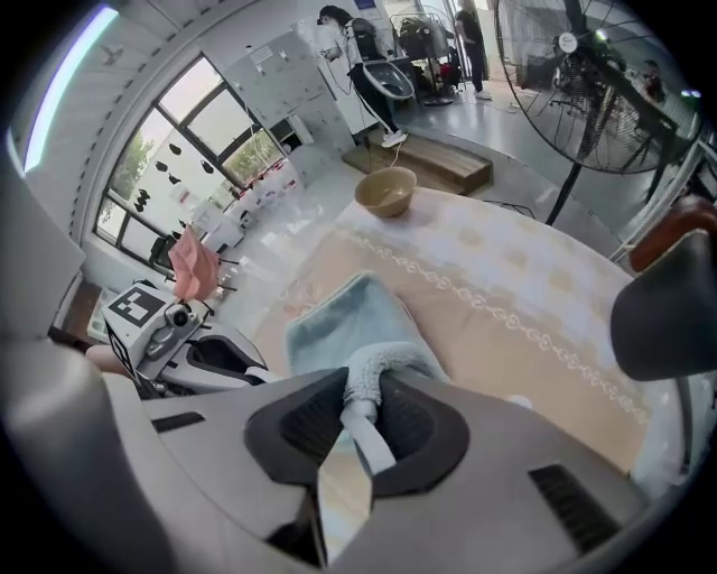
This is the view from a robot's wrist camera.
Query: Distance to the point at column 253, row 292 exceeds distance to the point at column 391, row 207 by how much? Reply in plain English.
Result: That's about 1511mm.
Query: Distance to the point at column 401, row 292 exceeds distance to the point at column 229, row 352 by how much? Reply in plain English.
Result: That's about 86mm.
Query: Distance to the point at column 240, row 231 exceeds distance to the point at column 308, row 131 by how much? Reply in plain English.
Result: That's about 743mm.
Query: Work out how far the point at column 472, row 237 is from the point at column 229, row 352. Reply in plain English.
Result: roughly 362mm
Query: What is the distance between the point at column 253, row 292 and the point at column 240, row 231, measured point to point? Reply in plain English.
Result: It comes to 1365mm.
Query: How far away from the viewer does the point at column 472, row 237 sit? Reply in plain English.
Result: It's about 230mm away.
